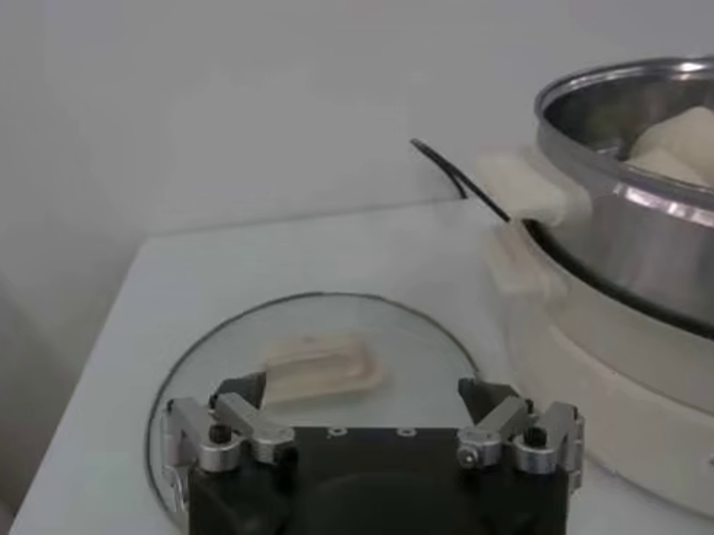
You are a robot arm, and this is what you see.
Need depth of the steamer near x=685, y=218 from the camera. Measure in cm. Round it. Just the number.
23
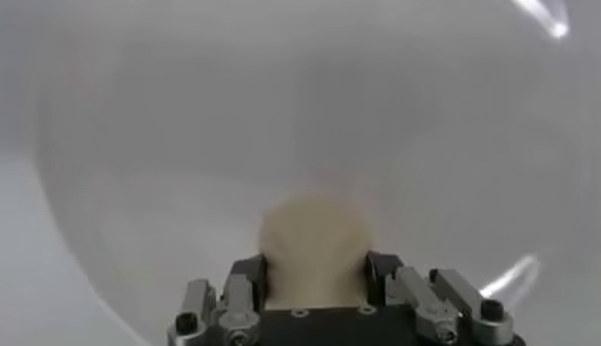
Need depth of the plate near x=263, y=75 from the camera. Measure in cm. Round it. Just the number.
28
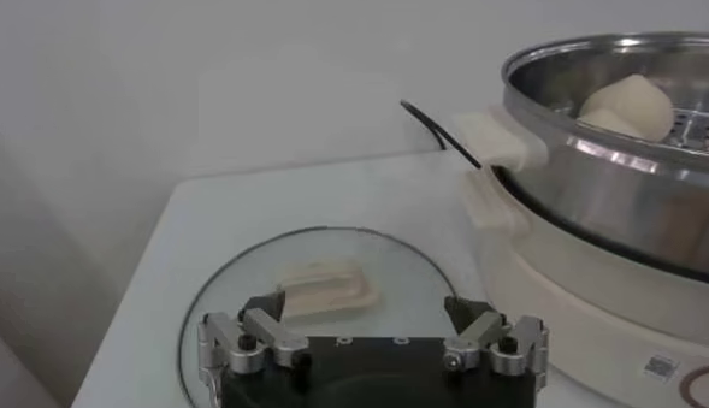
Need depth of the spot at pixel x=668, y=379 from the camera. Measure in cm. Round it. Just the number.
27
